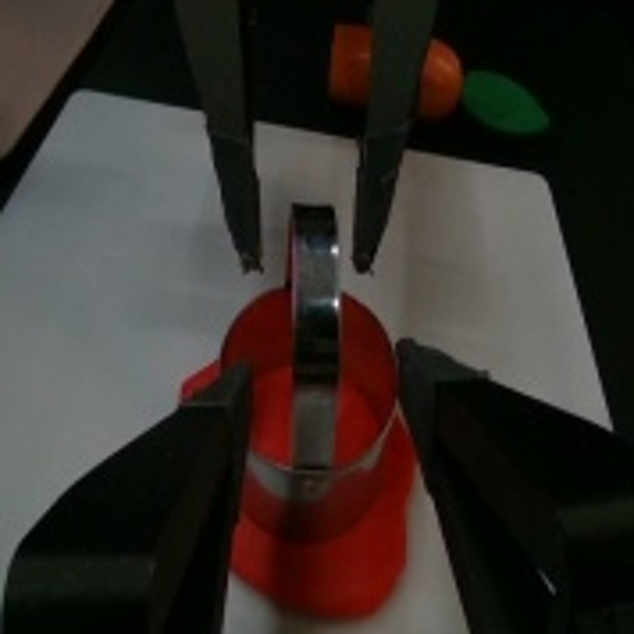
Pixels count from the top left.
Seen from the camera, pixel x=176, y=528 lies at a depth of 0.081 m.
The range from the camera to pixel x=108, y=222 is 0.259 m.
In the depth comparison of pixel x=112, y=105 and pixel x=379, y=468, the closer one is pixel x=379, y=468.
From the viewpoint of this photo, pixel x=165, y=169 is 0.283 m away.
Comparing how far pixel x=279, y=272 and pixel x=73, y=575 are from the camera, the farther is pixel x=279, y=272.
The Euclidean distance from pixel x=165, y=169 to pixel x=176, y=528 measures 0.225 m.
